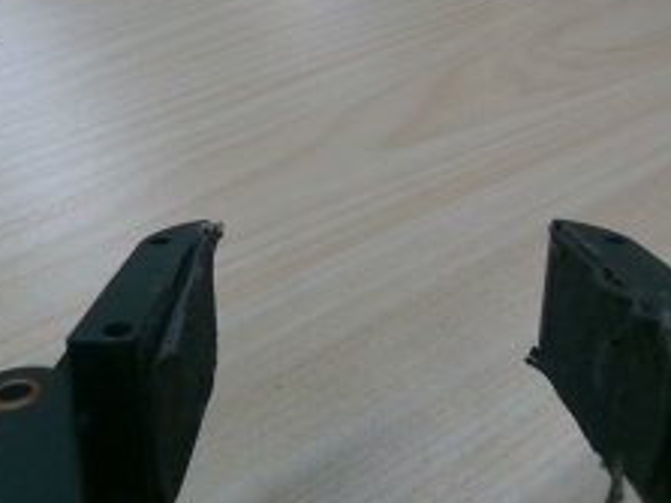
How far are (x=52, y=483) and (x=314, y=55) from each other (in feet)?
0.673

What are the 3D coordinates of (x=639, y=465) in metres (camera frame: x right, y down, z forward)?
(0.035, 0.024, 0.076)

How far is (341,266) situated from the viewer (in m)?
0.165

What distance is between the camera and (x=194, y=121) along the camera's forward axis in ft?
0.696

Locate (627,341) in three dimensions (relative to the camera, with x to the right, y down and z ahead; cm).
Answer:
(3.4, 1.1, 7.7)

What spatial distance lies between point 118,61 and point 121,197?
8.2cm

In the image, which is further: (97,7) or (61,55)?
(97,7)

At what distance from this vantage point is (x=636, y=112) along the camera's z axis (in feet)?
0.671

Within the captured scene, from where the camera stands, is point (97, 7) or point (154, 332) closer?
point (154, 332)

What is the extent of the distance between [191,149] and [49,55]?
92 mm

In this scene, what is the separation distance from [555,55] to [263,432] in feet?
0.560

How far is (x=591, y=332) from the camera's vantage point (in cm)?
8.6

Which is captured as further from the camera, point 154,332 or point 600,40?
point 600,40

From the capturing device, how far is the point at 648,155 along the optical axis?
190 millimetres

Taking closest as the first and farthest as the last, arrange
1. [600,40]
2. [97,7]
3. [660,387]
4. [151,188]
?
[660,387] → [151,188] → [600,40] → [97,7]

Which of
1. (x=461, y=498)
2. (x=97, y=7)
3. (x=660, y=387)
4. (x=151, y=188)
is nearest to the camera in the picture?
(x=660, y=387)

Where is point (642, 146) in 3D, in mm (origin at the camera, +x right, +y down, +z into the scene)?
(91, -31, 193)

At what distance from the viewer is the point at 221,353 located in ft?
0.485

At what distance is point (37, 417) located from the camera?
63 mm

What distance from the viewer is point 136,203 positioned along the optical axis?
0.608 feet

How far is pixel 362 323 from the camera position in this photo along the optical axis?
15.2cm

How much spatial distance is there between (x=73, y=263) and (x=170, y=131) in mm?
60

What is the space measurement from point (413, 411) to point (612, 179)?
9.5 cm
